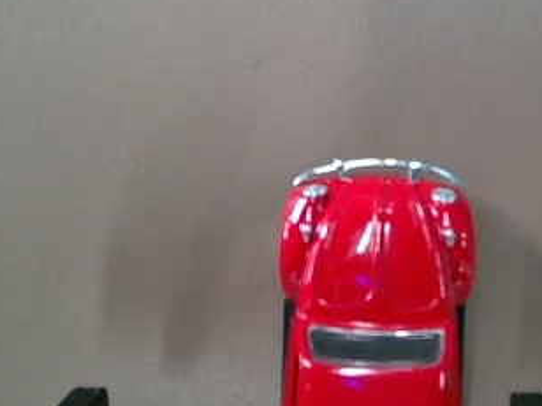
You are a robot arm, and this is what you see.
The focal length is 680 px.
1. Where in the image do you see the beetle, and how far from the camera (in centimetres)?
(x=373, y=380), 14.9 centimeters
